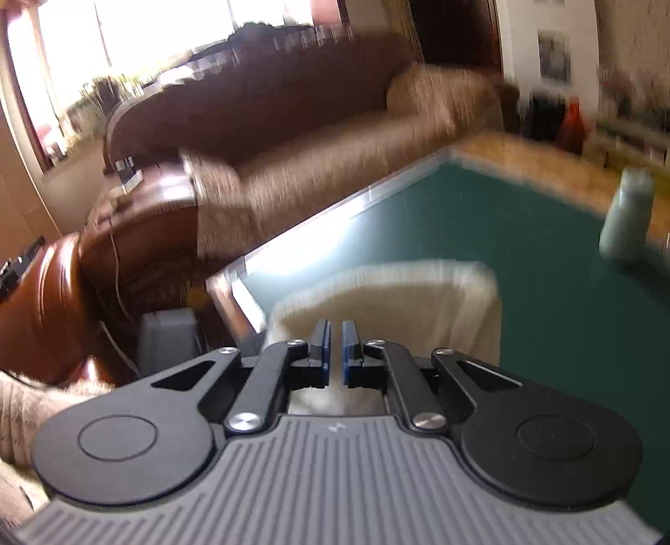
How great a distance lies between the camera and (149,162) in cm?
117.4

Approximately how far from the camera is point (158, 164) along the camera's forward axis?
111.5 centimetres

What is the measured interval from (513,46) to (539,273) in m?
2.200

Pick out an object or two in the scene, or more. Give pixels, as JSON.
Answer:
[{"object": "pale bottle", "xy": [628, 218]}, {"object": "cloth", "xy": [390, 302]}]

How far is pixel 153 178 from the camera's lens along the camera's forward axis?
38.27 inches

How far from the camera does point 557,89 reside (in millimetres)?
1492

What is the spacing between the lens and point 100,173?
1.452 meters

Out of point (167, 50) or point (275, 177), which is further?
point (167, 50)

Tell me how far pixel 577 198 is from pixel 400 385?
70.4 centimetres

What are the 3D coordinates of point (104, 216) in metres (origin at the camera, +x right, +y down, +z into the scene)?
(-0.793, -0.159, 0.814)

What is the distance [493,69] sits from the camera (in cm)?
194.6

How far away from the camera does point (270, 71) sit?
4.239ft

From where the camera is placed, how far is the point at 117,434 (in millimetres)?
46

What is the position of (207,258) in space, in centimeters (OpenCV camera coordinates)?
(-41.8, -1.7, 91.8)

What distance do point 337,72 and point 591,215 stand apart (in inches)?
56.18

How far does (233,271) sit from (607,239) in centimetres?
67.1

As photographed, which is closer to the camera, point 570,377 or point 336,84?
point 570,377

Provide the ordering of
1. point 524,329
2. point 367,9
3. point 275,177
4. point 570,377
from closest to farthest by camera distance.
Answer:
point 570,377 → point 524,329 → point 275,177 → point 367,9
